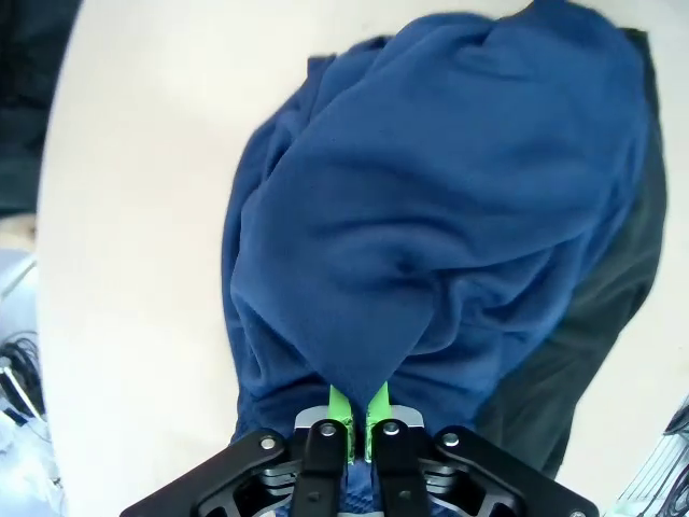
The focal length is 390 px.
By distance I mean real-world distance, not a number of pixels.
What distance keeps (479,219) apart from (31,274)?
161.3cm

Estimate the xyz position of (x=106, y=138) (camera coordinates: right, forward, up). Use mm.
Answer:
(-159, 216, 82)

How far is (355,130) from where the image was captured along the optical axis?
0.499 feet

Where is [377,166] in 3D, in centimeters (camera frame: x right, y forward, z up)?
(1.3, 15.3, 3.8)

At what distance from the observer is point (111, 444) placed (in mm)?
281

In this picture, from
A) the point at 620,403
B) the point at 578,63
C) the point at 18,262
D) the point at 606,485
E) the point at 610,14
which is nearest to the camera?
the point at 578,63

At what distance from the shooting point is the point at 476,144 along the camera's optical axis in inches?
5.92

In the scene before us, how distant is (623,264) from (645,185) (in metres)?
0.050

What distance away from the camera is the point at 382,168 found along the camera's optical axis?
0.503 ft

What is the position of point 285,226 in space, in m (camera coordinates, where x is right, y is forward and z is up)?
(-0.023, 0.152, 0.014)

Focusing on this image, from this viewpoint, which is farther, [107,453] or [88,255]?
[107,453]

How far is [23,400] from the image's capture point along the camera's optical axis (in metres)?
1.276

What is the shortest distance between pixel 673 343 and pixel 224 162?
1.237 feet

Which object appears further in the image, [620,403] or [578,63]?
[620,403]

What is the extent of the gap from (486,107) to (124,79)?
0.217 meters

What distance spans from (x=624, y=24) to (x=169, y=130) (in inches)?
12.61

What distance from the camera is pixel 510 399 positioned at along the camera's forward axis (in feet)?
0.742

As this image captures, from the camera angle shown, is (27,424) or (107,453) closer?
(107,453)

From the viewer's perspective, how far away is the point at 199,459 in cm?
27.9

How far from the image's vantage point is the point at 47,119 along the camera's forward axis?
0.323 metres

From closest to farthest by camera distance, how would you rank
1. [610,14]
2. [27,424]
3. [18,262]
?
[610,14], [18,262], [27,424]

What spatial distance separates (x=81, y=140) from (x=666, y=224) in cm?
42.6

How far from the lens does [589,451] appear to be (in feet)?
0.886
